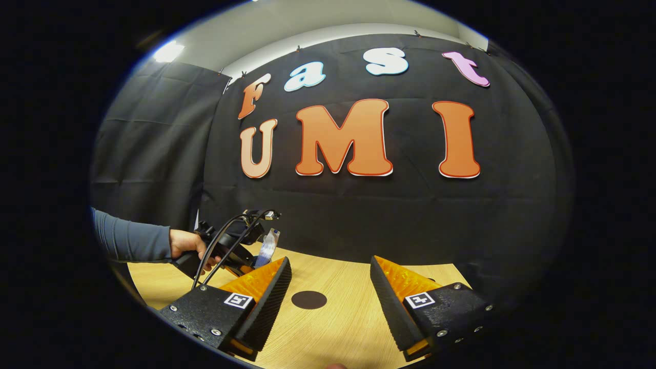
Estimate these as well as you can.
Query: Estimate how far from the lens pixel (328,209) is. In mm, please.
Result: 579 millimetres
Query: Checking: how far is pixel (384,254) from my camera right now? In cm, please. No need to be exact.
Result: 51 centimetres
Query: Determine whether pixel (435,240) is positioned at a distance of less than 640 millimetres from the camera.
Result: Yes
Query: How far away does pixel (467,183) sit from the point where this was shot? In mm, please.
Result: 367 millimetres
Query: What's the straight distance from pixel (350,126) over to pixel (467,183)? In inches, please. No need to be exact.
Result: 17 inches
